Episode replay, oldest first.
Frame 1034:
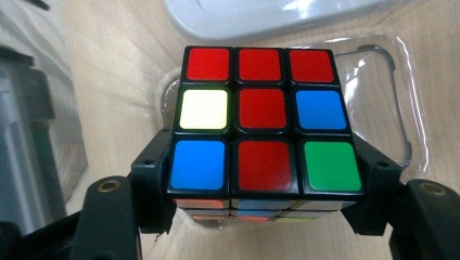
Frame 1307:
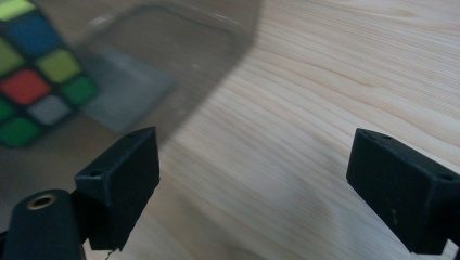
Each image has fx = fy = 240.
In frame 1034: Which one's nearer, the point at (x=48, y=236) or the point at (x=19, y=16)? The point at (x=48, y=236)
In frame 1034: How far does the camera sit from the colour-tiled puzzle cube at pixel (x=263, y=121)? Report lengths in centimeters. 8.1cm
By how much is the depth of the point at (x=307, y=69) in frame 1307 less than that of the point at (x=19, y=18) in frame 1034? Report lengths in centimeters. 4.5cm
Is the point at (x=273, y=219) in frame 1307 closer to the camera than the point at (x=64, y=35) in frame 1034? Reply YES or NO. YES
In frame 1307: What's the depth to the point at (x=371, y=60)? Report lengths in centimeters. 16.3cm
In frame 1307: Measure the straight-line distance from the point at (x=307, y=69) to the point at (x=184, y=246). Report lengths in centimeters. 13.0cm
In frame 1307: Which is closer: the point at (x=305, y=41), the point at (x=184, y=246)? The point at (x=184, y=246)
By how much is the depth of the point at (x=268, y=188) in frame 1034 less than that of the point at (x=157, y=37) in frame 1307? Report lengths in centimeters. 11.5cm
